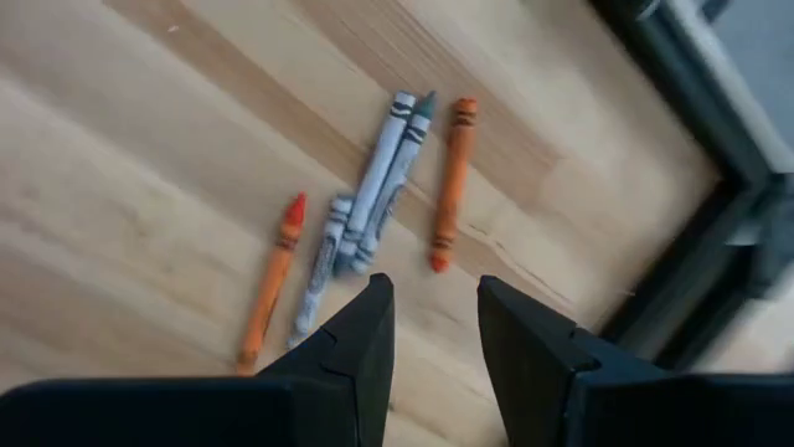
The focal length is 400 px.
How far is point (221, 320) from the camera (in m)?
0.187
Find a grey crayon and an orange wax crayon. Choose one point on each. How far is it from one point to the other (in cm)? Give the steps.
Grey crayon: at (395, 123), depth ≈ 18.2 cm
Orange wax crayon: at (462, 137), depth ≈ 19.1 cm
Difference across the image ≈ 3.2 cm
Depth difference = 19.1 - 18.2 = 0.9 cm
Total distance = sqrt(difference across the image^2 + depth difference^2) = sqrt(3.2^2 + 0.9^2) = 3.3 cm
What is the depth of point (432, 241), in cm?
20.6
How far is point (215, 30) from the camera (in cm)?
15.7
